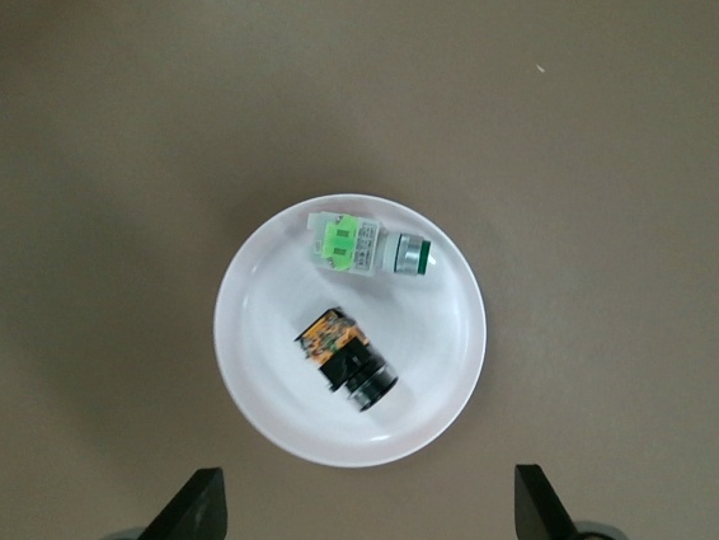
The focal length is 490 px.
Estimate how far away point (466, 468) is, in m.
0.35
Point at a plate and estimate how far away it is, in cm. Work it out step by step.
Pixel: (426, 322)
Edge pixels: (253, 234), (446, 427)
Span in the image = √((446 - 253)² + (427 - 234)²) = 273 px
Real span ≈ 18.7 cm
Distance from the camera = focal length · real span / span in the image = 490 · 18.7 / 273 = 33.6 cm
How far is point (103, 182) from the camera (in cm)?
35.4
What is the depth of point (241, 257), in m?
0.34
